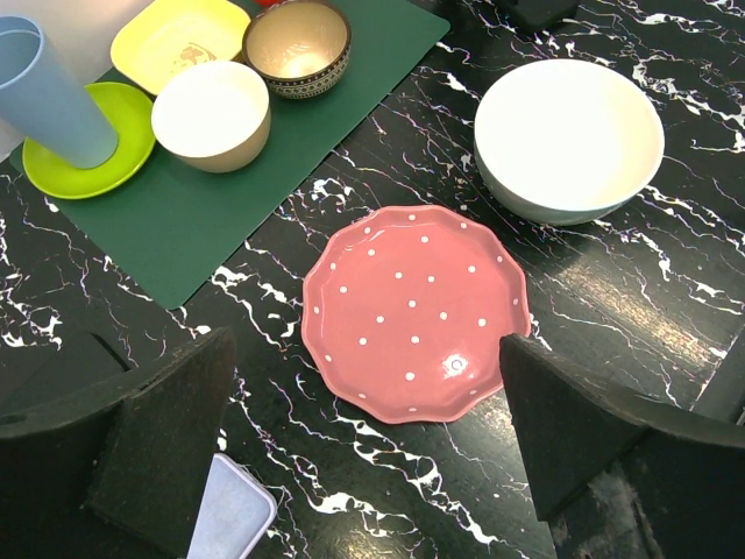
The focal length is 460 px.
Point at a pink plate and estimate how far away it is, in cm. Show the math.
Pixel: (414, 290)
Edges: (363, 408), (463, 218)
Span in pixels = sqrt((463 - 363)**2 + (408 - 218)**2) = 215 px
Actual span ~ 18.9 cm
Depth = focal length * actual span / span in pixels = 460 * 18.9 / 215 = 40.4 cm
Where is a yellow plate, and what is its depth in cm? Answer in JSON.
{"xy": [175, 35], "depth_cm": 54.0}
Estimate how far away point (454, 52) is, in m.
0.512
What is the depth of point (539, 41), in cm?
50.8
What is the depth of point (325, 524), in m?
0.358
